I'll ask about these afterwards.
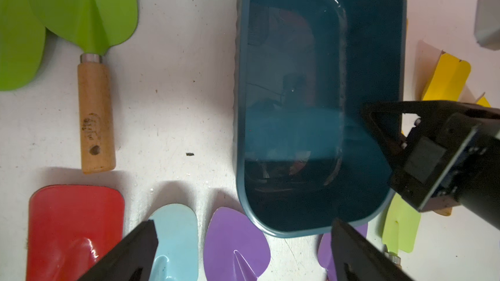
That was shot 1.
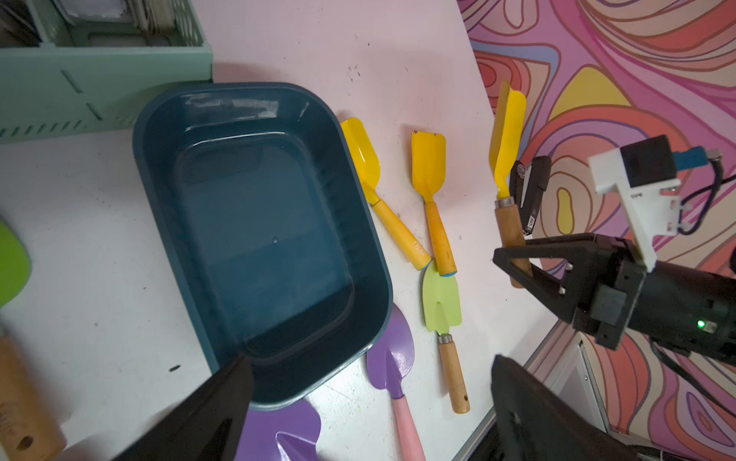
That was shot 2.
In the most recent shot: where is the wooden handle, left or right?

Right.

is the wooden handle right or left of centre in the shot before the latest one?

Left.

